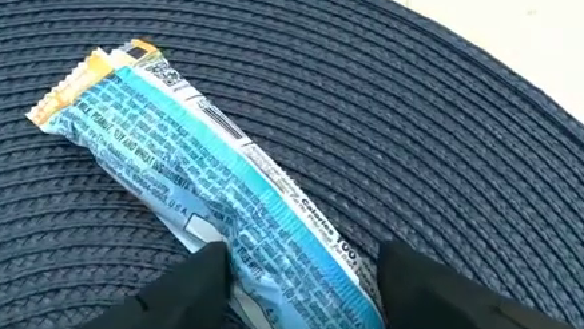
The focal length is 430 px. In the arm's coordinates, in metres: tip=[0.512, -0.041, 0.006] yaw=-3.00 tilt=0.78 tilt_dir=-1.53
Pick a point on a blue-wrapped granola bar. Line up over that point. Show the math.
Blue-wrapped granola bar: at (223, 170)
Going straight down, the gripper lands at: (306, 263)
Error right in the picture ≈ -0.022 m
Error up in the picture ≈ 0.022 m
Picture right, in the arm's axes = (cos(yaw), sin(yaw)) = (cos(-3.00), sin(-3.00)) = (-0.990, -0.141)
Picture up, in the arm's axes = (-sin(yaw), cos(yaw)) = (0.141, -0.990)
Move = error right · picture right + error up · picture up = -0.022 · (-0.990, -0.141) + 0.022 · (0.141, -0.990) = (0.025, -0.019) m
Goal = tip + move = (0.512, -0.041) + (0.025, -0.019) = (0.537, -0.060) m
Length of the move = √(0.025² + (-0.019)²) = 0.031 m
Lined up before the move (within 0.02 m)? 0.031 ≥ 0.02, so no
